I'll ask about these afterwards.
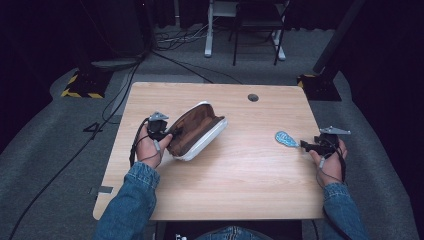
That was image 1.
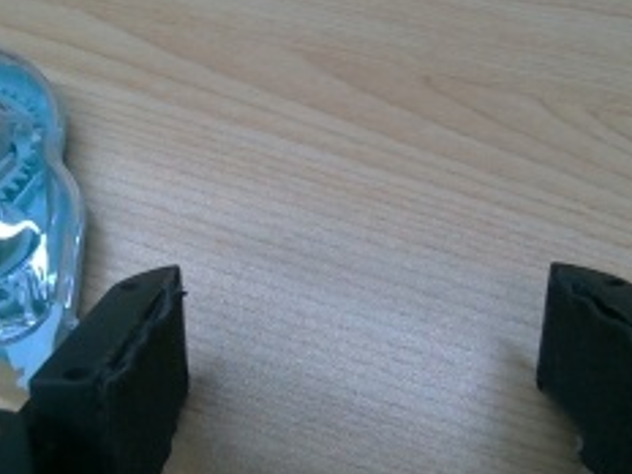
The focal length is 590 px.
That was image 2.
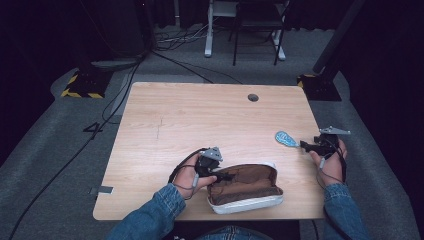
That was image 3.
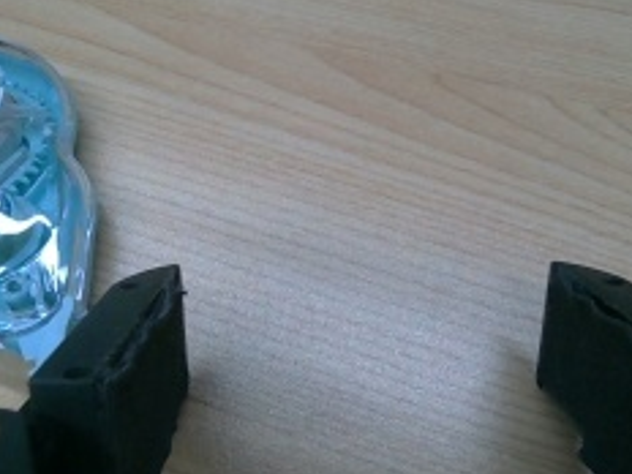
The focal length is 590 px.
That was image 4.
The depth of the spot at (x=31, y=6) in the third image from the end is 16 cm.
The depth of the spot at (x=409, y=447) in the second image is 10 cm.
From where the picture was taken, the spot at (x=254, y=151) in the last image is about 14 cm away.
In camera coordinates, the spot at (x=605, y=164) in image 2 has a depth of 13 cm.
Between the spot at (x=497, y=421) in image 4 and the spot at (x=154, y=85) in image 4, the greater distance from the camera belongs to the spot at (x=154, y=85) in image 4.
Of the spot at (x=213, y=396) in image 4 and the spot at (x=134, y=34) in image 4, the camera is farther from the spot at (x=134, y=34) in image 4.
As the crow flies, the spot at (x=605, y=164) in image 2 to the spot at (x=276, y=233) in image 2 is 8 cm.
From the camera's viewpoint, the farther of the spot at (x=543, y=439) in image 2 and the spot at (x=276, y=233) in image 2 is the spot at (x=276, y=233) in image 2.
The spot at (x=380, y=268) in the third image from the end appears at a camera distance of 12 cm.
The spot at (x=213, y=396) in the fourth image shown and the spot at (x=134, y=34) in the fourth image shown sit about 10 cm from each other.
